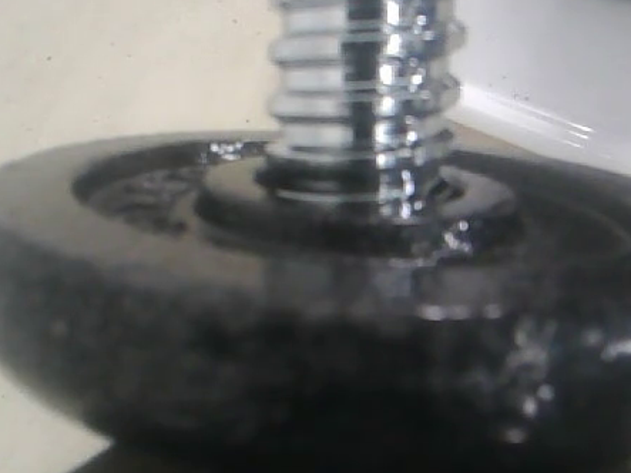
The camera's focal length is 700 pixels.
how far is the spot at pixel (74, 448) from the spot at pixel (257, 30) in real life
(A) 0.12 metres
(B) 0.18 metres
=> (B)
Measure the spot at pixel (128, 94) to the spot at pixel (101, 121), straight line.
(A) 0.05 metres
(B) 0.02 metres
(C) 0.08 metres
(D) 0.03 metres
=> (B)
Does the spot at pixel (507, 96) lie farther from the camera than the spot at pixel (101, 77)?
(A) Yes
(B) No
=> (B)
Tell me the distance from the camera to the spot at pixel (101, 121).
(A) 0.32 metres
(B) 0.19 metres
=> (A)
